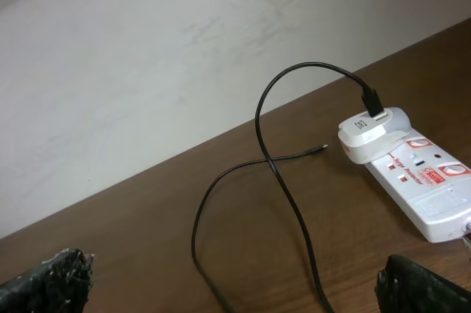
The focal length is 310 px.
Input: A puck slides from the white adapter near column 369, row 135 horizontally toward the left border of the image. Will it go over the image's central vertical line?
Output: yes
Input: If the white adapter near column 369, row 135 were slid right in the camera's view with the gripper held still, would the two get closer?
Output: no
